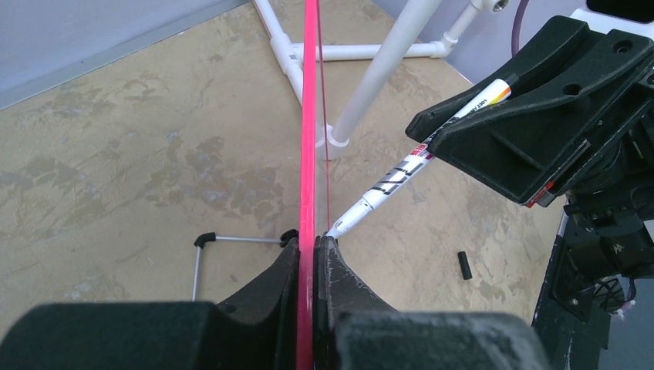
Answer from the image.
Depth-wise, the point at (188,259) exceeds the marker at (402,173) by 0.210 m.
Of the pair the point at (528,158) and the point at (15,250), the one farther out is the point at (15,250).
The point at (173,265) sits 0.365 m from the camera.
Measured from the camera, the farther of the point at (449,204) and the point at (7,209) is the point at (449,204).
